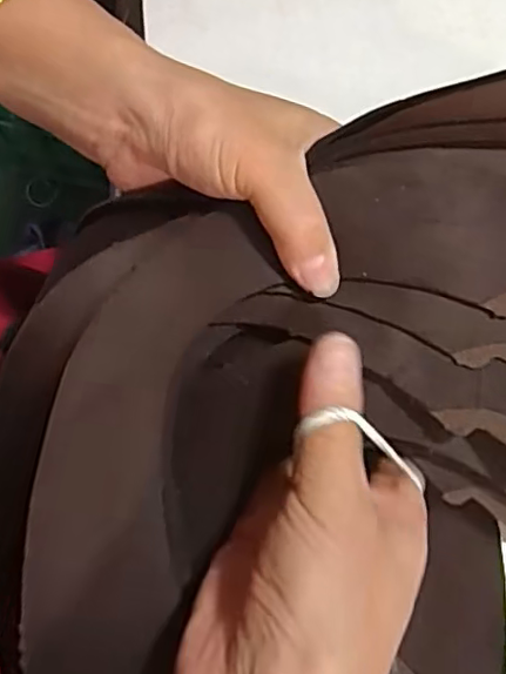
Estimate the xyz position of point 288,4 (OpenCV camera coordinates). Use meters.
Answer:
(0.023, -0.228, 0.421)

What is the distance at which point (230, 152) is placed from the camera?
24.4 centimetres

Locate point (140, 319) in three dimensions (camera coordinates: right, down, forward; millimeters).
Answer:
(-43, -10, 267)

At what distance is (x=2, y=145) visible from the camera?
109.7 centimetres

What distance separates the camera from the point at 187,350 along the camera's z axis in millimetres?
268

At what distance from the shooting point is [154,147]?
0.843 ft

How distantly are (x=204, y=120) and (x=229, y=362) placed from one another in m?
0.094

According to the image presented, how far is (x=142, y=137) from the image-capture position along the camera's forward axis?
10.20 inches

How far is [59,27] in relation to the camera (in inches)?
10.24

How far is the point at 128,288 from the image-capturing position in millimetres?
267

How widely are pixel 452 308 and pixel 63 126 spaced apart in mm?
174

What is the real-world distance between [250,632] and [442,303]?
12.2cm

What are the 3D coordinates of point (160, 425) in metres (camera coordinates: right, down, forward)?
(-0.033, 0.028, 0.267)

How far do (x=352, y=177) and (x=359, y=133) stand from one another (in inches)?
0.76

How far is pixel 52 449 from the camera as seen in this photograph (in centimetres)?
26.4

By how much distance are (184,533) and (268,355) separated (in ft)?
0.233

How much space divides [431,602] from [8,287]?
31.3cm

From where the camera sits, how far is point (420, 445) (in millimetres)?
273
